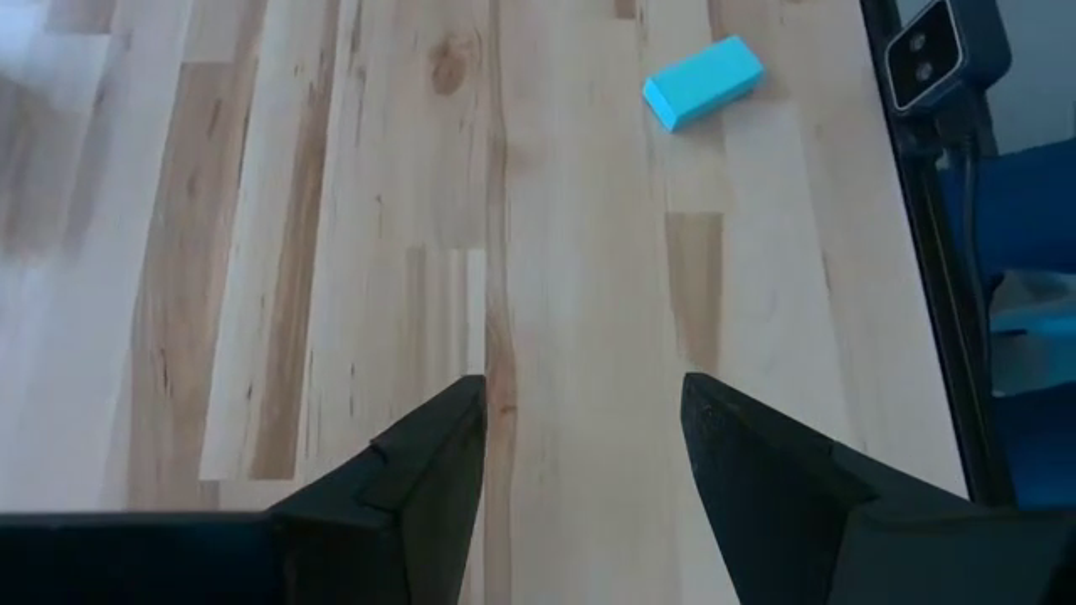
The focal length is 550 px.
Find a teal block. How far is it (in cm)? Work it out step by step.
Location: (715, 76)
Opposite edges: (652, 108), (754, 56)
Span in the image = √((754 − 652)² + (108 − 56)²) = 114 px
Actual span ≈ 6.4 cm
Depth = focal length × actual span / span in the image = 550 × 6.4 / 114 = 30.9 cm
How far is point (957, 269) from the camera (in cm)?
28.3
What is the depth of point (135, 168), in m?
0.293
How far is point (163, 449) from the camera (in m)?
0.255
